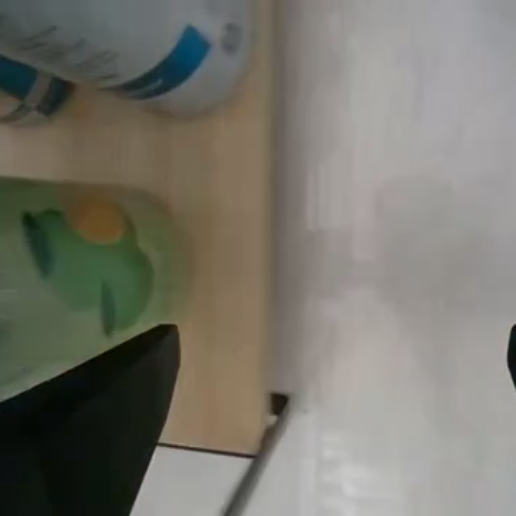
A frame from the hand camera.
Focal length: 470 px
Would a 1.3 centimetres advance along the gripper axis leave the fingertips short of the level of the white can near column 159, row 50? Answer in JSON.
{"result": true}
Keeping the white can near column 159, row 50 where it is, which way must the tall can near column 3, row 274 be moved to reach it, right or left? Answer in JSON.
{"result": "right"}
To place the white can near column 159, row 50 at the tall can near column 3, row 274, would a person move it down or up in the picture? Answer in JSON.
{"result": "down"}
